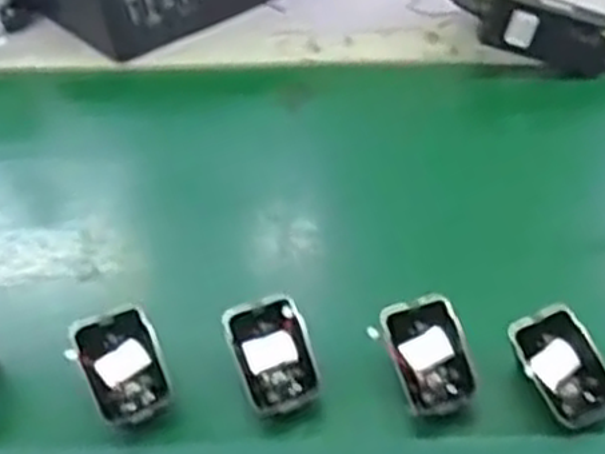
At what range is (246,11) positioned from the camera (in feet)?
3.012

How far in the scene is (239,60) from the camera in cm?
85.5

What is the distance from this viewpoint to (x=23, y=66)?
883 mm

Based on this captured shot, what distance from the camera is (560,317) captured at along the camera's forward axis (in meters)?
0.551

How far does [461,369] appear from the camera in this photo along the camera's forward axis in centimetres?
55.2

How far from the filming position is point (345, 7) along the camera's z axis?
2.996 ft

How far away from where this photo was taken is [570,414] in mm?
528

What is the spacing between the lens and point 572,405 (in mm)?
533

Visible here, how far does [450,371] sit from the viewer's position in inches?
21.96
